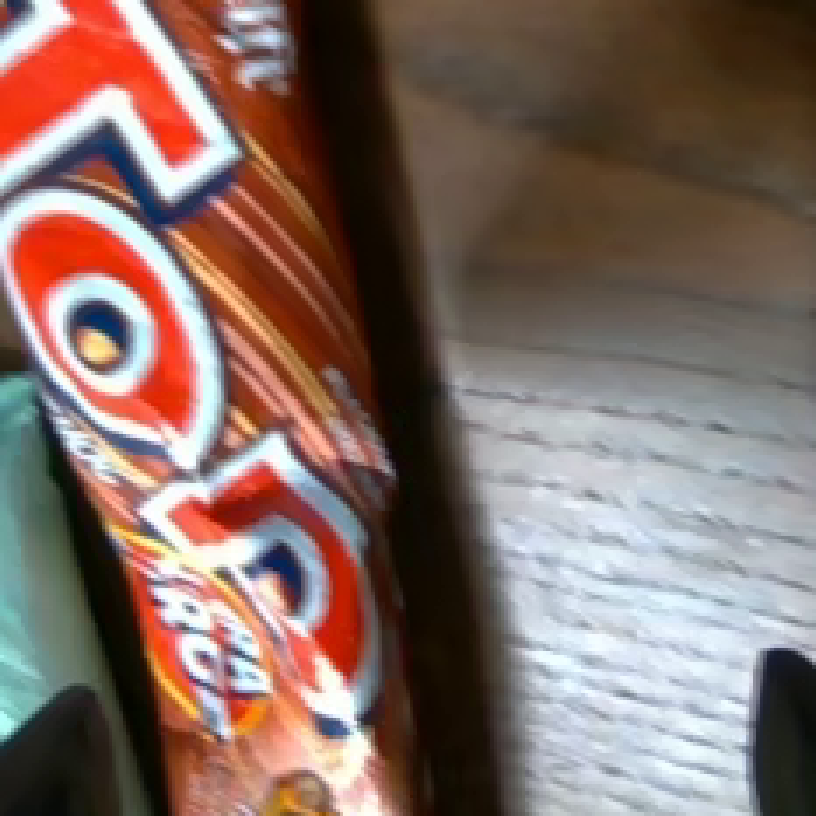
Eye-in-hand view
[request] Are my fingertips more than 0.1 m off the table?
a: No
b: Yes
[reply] a
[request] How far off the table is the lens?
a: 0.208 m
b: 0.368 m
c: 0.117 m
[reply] c
